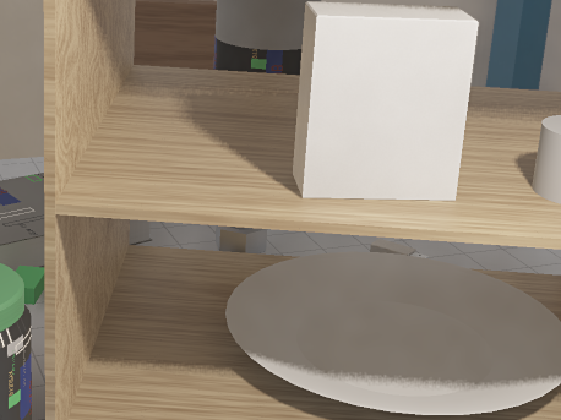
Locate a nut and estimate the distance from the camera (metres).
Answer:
(240, 239), 0.875 metres

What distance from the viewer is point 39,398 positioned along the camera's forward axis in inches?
26.09

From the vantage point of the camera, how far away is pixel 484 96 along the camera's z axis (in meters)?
0.80

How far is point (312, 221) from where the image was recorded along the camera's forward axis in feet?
1.80

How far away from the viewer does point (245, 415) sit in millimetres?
653

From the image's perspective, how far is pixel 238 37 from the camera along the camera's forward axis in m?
0.89

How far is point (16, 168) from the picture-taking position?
1035mm

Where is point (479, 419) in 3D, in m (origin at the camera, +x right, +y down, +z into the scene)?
(0.119, 0.126, 0.671)

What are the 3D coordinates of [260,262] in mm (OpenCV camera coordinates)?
(-16, 41, 859)

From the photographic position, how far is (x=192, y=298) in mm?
793

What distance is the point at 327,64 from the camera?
552 mm

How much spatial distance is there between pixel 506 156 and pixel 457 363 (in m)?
0.14
